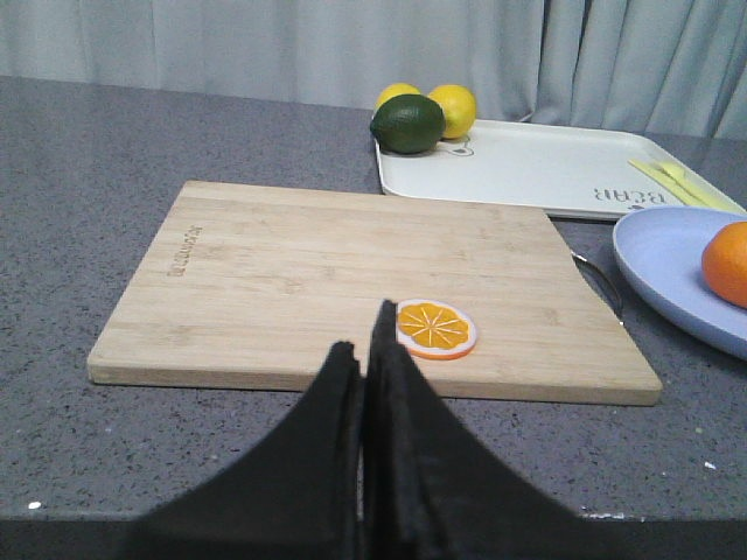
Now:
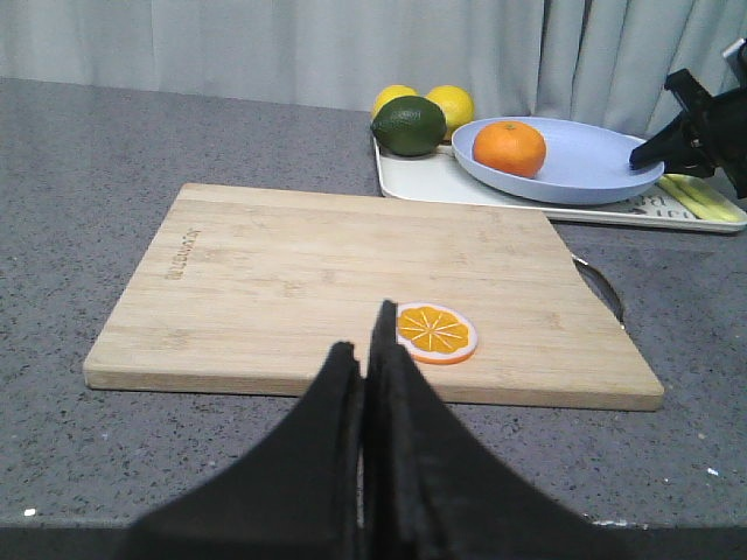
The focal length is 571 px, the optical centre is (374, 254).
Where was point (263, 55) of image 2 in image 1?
[264, 53]
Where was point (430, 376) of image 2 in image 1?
[429, 371]
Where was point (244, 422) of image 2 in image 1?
[246, 417]
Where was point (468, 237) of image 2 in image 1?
[468, 234]
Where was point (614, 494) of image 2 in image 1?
[612, 487]
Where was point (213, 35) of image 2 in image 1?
[214, 34]
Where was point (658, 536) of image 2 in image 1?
[656, 528]
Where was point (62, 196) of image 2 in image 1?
[65, 194]
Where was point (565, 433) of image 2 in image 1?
[564, 427]
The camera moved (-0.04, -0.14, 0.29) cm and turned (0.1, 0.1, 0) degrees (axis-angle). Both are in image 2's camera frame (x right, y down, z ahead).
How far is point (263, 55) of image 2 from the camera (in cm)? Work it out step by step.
In image 1: (264, 53)
Lens distortion: small
Without the rotation = (264, 53) rotated by (-0.1, -0.1, 0) degrees = (263, 54)
Parallax in y = 54 - 55 = -1 px, too small to triangulate
Depth by eye ~ 77.3 cm
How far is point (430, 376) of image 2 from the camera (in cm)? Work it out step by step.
In image 1: (429, 371)
Lens distortion: small
Without the rotation = (429, 371) rotated by (-0.1, -0.1, 0) degrees = (428, 372)
Parallax in y = 372 - 376 = -4 px, too small to triangulate
Depth by eye ~ 32.7 cm
